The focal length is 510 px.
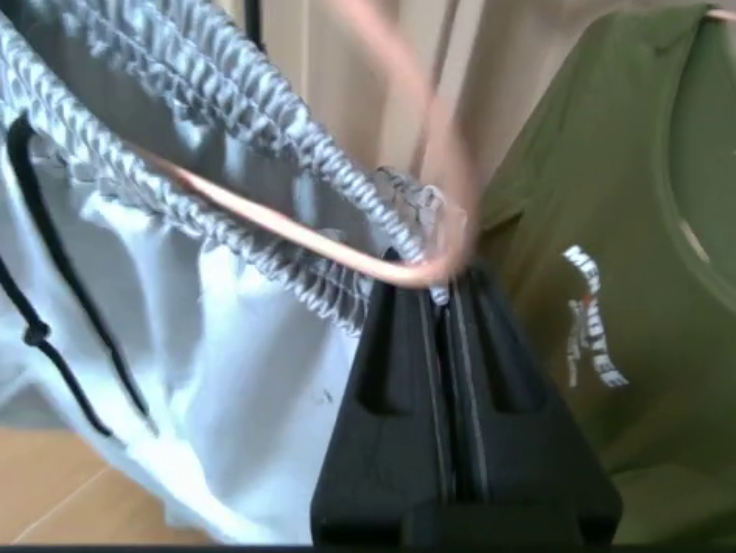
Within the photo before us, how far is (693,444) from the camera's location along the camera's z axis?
333 millimetres

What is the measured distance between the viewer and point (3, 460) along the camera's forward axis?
3.484 feet

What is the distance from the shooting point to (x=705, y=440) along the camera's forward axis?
32.1 cm

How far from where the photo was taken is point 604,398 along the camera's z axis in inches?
14.99

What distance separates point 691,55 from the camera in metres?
0.301

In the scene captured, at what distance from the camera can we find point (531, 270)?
47.7cm

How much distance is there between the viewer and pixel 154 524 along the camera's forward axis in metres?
1.004

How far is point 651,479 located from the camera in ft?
1.194

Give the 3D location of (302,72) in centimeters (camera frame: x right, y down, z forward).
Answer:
(-10.1, -32.1, 80.2)

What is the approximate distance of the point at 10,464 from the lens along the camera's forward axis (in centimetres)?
105.6

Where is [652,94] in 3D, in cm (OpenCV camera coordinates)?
(18.8, -12.0, 32.1)
